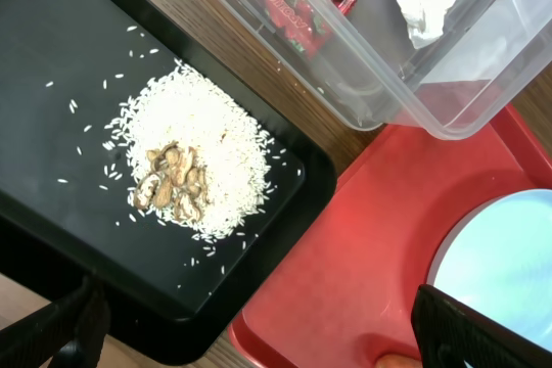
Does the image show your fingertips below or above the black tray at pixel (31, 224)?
below

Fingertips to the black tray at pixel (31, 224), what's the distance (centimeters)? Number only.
21.5

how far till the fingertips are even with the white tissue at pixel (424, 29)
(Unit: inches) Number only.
7.3

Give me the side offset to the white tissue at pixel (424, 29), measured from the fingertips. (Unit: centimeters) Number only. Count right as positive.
11.5

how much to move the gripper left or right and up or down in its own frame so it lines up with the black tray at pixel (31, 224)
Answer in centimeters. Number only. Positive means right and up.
-16.3, -5.7

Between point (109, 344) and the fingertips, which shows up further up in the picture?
the fingertips

